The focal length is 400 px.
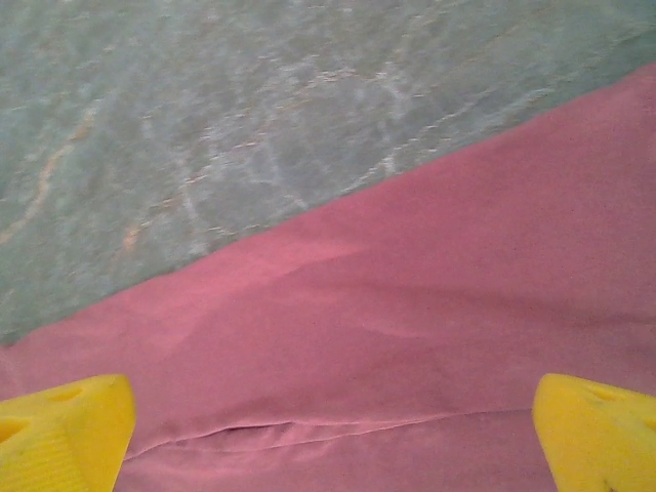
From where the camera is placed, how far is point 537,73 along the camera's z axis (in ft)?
0.57

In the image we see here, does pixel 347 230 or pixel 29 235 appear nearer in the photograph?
pixel 347 230

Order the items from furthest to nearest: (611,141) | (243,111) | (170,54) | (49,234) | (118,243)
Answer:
(49,234) → (118,243) → (170,54) → (243,111) → (611,141)

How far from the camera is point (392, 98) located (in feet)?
0.66

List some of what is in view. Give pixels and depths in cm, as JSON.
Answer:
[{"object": "maroon cloth", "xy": [431, 309], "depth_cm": 19.4}]

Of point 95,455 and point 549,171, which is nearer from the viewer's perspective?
point 95,455

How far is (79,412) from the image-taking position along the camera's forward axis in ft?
0.25

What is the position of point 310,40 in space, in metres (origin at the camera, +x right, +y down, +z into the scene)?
(-0.012, -0.112, 0.220)

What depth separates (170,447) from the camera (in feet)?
0.89

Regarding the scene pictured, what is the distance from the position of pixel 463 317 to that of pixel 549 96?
0.10 m

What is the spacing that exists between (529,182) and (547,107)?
1.31 inches

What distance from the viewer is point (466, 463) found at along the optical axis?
18.8cm

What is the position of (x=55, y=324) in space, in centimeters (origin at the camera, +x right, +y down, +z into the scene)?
(-22.6, 6.7, 32.4)

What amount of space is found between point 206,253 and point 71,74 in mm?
195

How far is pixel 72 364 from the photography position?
31.5cm

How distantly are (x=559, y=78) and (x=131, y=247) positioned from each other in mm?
276

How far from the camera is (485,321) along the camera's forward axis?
184 mm

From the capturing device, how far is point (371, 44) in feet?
0.67
